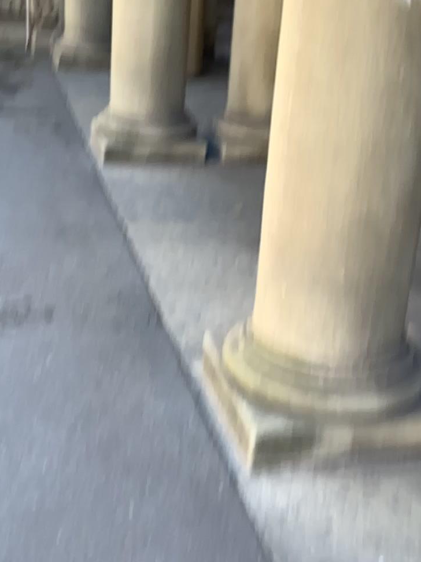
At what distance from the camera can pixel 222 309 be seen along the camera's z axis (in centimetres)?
333

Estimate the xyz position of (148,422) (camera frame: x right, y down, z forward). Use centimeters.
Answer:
(-17, 39, 260)

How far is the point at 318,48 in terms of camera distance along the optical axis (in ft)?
7.05

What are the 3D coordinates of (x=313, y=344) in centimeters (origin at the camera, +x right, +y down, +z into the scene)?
(27, 16, 241)

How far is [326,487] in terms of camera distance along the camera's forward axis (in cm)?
235

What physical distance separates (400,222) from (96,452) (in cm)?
99

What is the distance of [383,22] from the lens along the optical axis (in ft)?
6.85

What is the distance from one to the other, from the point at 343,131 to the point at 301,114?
0.39ft

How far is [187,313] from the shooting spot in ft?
10.8

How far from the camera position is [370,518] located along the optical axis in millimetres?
2234

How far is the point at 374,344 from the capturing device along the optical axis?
2429 mm

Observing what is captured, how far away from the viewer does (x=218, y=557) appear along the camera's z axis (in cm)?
207

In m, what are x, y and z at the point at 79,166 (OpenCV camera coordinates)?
(-0.70, -0.61, 4.92)

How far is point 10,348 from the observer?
9.81 ft
